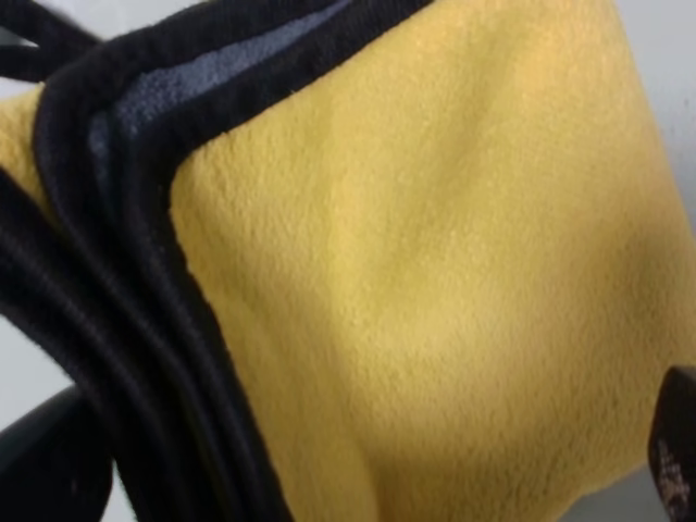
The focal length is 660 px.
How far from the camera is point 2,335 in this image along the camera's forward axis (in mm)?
188

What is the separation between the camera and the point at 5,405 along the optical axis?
0.193 m

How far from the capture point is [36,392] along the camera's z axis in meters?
0.192
